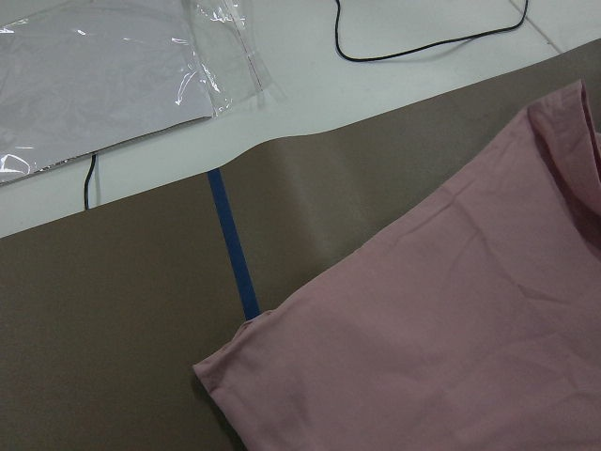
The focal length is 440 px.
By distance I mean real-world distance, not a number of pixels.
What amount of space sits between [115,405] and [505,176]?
0.30 m

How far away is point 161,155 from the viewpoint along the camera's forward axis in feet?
1.62

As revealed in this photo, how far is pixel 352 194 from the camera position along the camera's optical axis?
318mm

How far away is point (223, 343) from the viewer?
0.906 feet

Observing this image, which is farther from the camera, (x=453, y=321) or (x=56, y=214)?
(x=56, y=214)

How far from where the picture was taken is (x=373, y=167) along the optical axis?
328 mm

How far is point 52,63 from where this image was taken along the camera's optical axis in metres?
0.58

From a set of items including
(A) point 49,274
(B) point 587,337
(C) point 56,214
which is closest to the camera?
(B) point 587,337

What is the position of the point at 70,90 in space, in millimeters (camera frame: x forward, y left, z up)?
(555, 293, 175)

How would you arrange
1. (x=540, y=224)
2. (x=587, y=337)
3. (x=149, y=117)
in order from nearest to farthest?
1. (x=587, y=337)
2. (x=540, y=224)
3. (x=149, y=117)

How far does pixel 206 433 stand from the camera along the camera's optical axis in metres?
0.25

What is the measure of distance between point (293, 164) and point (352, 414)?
0.18 meters

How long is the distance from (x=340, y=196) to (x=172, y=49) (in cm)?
38.8

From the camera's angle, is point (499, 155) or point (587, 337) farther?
point (499, 155)

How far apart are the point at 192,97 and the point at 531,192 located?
0.39 meters

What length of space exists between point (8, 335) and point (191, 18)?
479 mm

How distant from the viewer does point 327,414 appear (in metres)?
0.25

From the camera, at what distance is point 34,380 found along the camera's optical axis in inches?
10.94

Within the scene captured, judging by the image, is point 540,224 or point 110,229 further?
point 110,229

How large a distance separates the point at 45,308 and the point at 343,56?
424mm

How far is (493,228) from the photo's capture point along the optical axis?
0.961 ft

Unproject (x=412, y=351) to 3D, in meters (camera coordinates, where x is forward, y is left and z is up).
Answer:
(0.260, -0.067, -0.074)

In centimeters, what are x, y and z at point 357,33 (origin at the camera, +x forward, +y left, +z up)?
(55.8, -7.2, 24.9)
